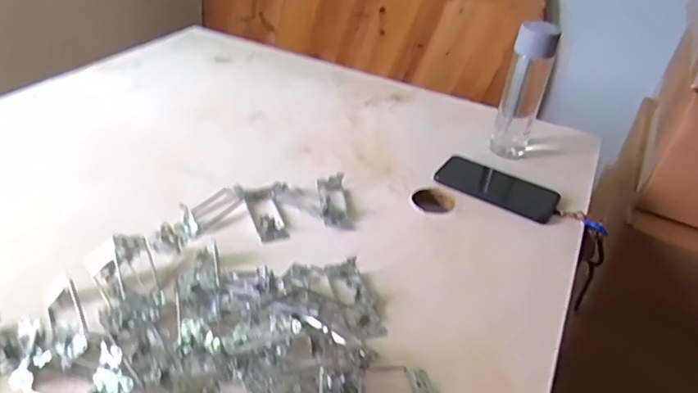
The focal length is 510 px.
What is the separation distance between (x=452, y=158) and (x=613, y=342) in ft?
1.928

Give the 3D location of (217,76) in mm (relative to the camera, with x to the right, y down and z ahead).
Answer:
(-239, -218, 925)

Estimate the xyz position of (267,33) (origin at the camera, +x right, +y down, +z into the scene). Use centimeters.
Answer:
(-27.1, -54.2, 168.7)

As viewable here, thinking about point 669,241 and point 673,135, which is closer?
point 673,135

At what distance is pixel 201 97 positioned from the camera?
0.851 meters

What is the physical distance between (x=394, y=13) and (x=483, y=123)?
0.836m

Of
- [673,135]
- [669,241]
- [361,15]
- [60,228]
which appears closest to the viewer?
[60,228]

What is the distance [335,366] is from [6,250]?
0.420 meters

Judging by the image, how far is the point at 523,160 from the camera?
77.9 centimetres

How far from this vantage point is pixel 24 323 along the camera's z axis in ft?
1.492

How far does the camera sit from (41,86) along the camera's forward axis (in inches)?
34.15

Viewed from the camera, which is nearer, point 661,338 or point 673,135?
point 673,135

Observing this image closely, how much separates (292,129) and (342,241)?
0.278 m

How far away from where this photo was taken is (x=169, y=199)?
25.83 inches

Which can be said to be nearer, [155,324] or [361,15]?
[155,324]

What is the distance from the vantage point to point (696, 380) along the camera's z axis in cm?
96.2

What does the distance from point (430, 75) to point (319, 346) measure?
1311 millimetres

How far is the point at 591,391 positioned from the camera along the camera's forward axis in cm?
111.8

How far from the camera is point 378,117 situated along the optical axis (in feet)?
2.826

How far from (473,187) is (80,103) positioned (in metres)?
0.622

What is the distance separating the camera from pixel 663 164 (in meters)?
0.729

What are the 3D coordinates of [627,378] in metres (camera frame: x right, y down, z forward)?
(0.575, 0.377, 1.051)

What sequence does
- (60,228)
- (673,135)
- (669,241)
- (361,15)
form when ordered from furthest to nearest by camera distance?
1. (361,15)
2. (669,241)
3. (673,135)
4. (60,228)
